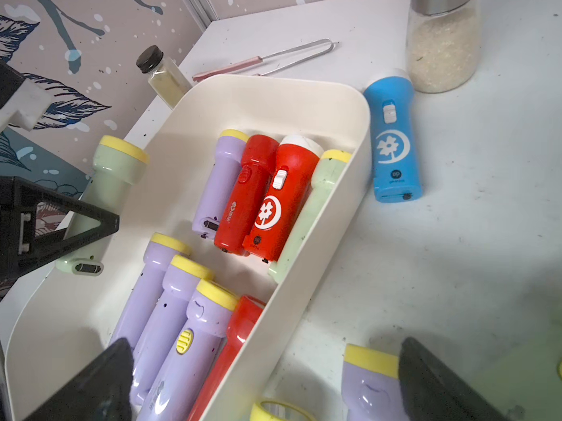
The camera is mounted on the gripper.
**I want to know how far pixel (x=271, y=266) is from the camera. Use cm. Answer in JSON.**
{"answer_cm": 23.1}

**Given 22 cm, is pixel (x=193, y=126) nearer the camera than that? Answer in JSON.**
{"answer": false}

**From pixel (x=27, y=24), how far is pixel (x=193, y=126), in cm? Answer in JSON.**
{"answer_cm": 37.4}

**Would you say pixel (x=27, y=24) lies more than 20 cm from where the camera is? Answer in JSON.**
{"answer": true}

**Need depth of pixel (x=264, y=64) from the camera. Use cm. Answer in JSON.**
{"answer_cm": 42.2}

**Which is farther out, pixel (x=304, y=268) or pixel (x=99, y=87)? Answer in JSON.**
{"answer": "pixel (x=99, y=87)"}

